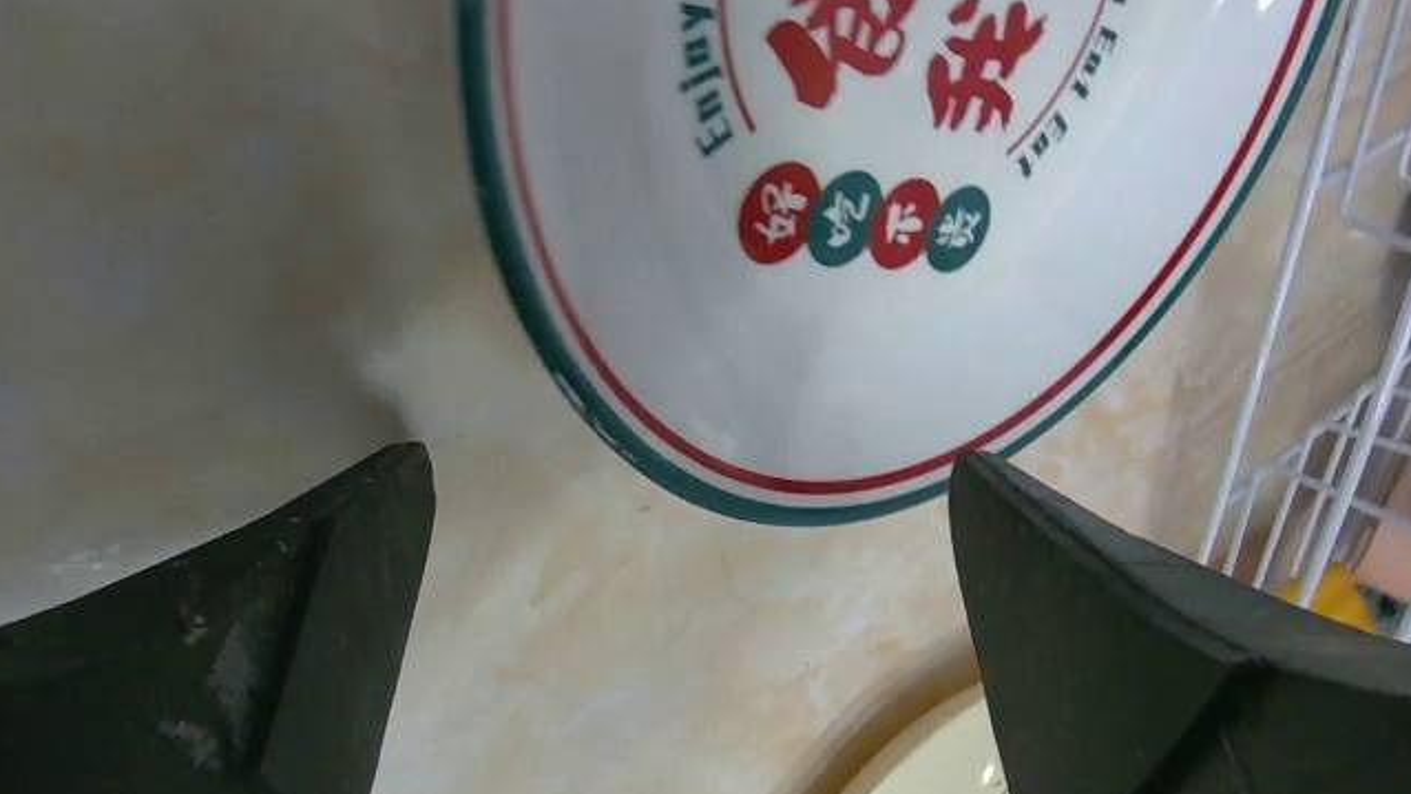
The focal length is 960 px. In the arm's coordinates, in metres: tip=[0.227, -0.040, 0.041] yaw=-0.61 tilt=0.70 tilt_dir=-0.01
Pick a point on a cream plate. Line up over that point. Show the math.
Cream plate: at (885, 56)
Spot straight below the gripper: (673, 465)
Offset right in the picture ≈ 0.056 m
Offset up in the picture ≈ 0.055 m
Picture right, in the arm's axes = (cos(yaw), sin(yaw)) = (cos(-0.61), sin(-0.61)) = (0.820, -0.573)
Picture up, in the arm's axes = (-sin(yaw), cos(yaw)) = (0.573, 0.820)
Move = offset right × picture right + offset up × picture up = 0.056 × (0.820, -0.573) + 0.055 × (0.573, 0.820) = (0.077, 0.013) m
Target = tip + move = (0.227, -0.040) + (0.077, 0.013) = (0.304, -0.027) m
Length of the move = √(0.077² + 0.013²) = 0.078 m
Lined up before the move (within 0.02 m)? 0.078 ≥ 0.02, so no
